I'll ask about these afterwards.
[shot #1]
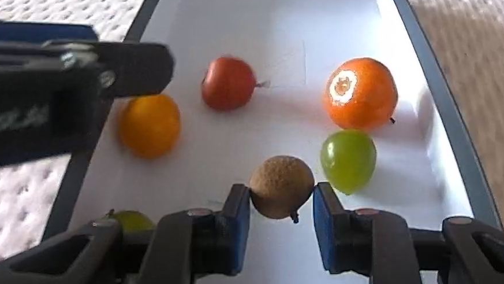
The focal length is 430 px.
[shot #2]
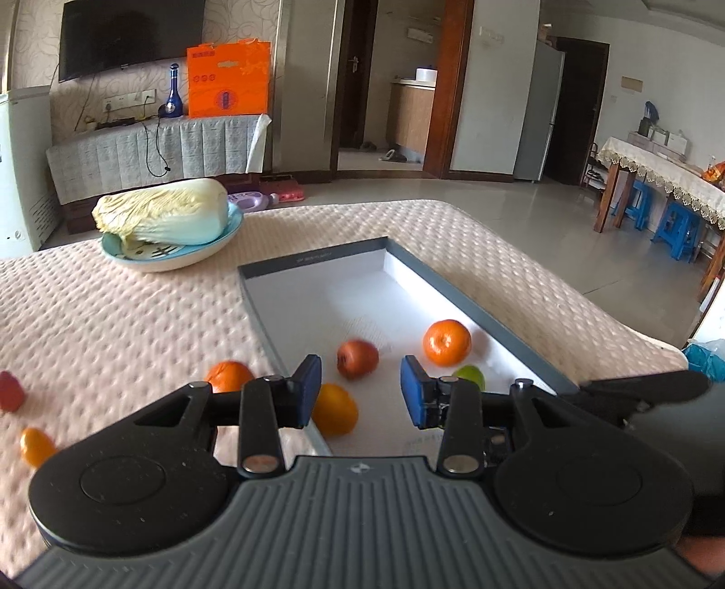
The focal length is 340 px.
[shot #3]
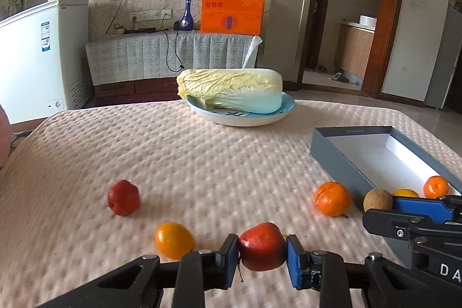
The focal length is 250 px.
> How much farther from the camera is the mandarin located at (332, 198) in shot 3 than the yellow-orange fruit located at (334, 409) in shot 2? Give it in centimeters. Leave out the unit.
5.6
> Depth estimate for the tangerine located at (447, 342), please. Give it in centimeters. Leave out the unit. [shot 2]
26.1
